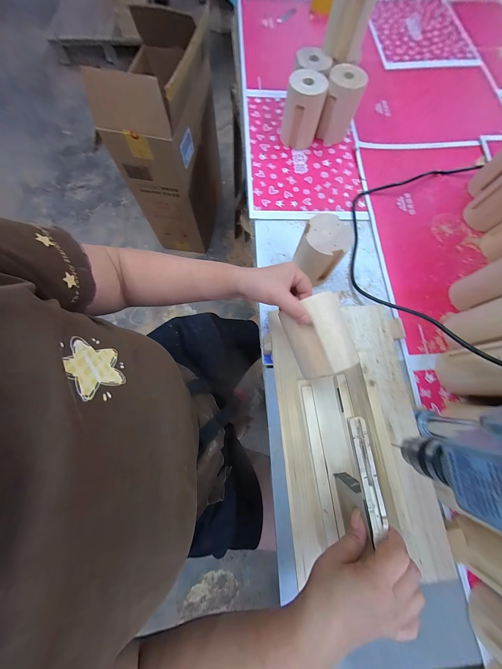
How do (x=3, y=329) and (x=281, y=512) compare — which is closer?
(x=3, y=329)

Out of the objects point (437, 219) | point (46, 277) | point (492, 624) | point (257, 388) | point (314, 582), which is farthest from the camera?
point (257, 388)

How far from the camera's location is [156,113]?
0.62m

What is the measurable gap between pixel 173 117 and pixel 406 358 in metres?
0.91

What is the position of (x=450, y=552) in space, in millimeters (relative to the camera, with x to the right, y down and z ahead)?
(267, 292, 283)

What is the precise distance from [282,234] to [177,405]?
398mm

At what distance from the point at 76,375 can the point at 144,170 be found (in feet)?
3.11

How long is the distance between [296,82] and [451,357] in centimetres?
61.7

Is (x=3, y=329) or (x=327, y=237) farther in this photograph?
(x=327, y=237)

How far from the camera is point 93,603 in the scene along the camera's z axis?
0.402ft

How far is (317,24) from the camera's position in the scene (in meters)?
0.76

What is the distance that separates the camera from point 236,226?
1.21 meters

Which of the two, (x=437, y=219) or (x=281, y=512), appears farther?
(x=437, y=219)

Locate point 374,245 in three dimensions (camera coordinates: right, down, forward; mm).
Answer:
(268, -193, 460)

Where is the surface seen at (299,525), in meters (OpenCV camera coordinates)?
(0.068, 0.267, 0.296)

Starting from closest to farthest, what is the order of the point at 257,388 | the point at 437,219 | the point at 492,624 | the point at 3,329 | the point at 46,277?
the point at 3,329 < the point at 46,277 < the point at 492,624 < the point at 437,219 < the point at 257,388

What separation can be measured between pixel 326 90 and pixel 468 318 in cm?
54.0

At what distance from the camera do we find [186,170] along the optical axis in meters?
0.80

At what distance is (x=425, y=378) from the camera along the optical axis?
381 mm

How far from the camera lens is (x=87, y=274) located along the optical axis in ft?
0.72

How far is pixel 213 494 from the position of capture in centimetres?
36.7

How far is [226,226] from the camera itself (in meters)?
1.32

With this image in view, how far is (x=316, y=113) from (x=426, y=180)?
0.30 m
